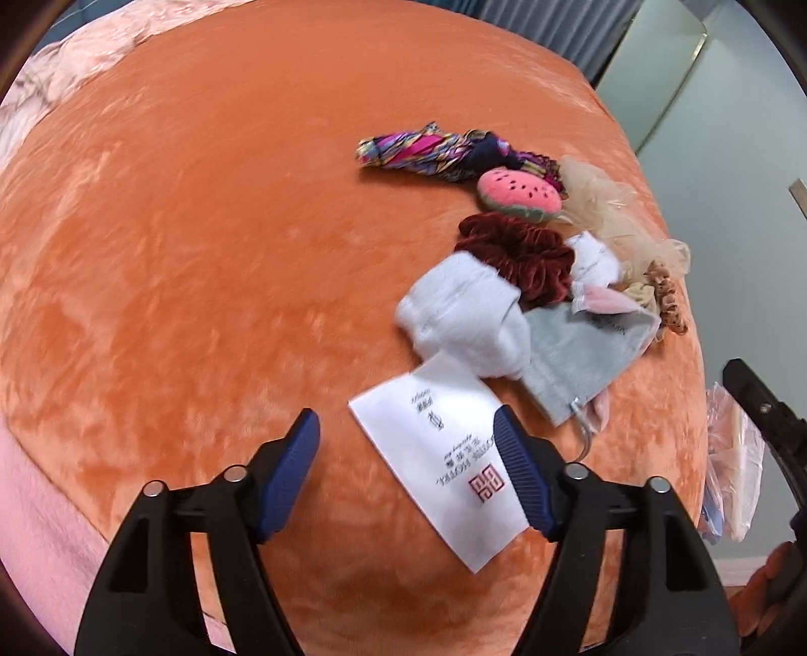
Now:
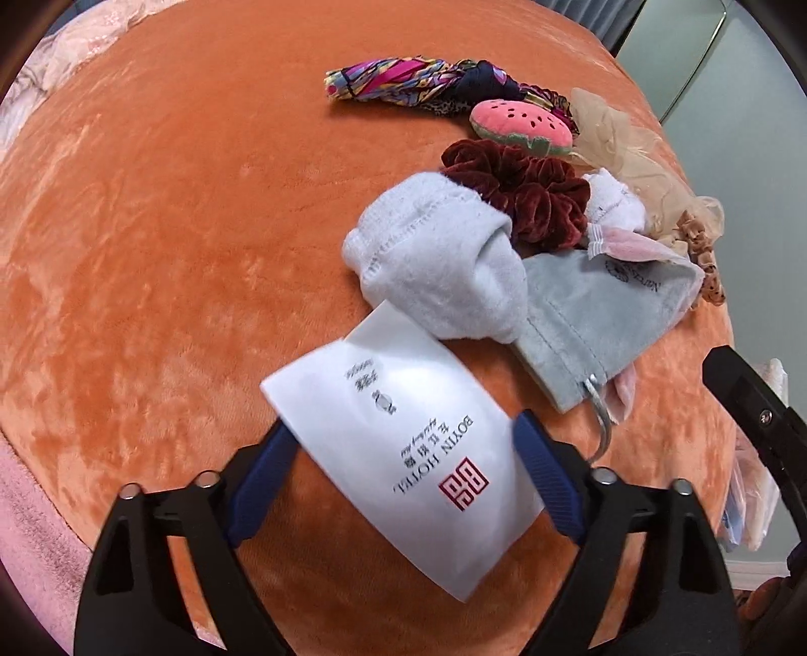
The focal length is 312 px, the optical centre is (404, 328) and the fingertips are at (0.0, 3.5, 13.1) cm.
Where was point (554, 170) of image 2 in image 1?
[547, 240]
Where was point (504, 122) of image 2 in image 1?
[507, 194]
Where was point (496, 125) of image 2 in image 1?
[500, 197]
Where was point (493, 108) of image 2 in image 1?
[497, 180]
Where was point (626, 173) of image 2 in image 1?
[604, 234]
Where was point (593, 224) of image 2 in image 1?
[576, 282]
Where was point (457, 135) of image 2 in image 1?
[467, 203]
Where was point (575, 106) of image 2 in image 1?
[564, 170]
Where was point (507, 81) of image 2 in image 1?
[509, 152]
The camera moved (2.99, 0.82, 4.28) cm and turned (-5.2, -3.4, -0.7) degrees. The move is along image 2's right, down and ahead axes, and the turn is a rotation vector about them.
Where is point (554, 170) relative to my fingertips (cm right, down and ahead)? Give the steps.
Match in image 1: (547, 240)
Lens distortion: too large to triangulate
Estimated depth: about 14.0 cm
Right of the camera: about 8.2 cm
Down from the camera: about -8.7 cm
From the fingertips = (right, down, depth) - fingertips = (8.2, -8.7, 14.0) - (0.0, 3.5, 13.1) = (8.2, -12.2, 0.9) cm
Between the fingers? no
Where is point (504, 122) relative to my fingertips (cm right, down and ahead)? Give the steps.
Match in image 1: (507, 194)
Lens distortion: too large to triangulate
Estimated depth: about 15.7 cm
Right of the camera: about 6.3 cm
Down from the camera: about -13.0 cm
From the fingertips = (right, down, depth) - fingertips = (6.3, -13.0, 15.7) - (0.0, 3.5, 13.1) = (6.3, -16.5, 2.6) cm
Between the fingers? no
